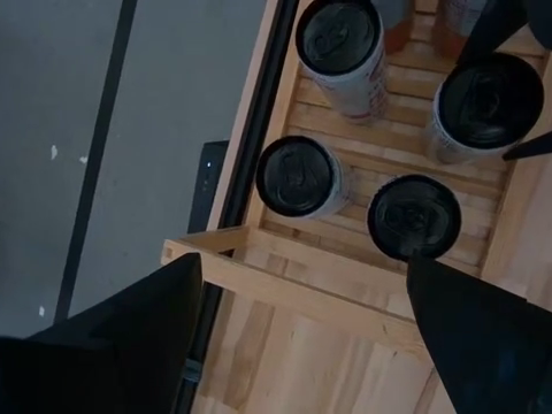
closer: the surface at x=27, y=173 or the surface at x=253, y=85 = The surface at x=253, y=85
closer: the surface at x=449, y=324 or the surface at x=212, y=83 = The surface at x=449, y=324
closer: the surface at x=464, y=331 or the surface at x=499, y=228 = The surface at x=464, y=331
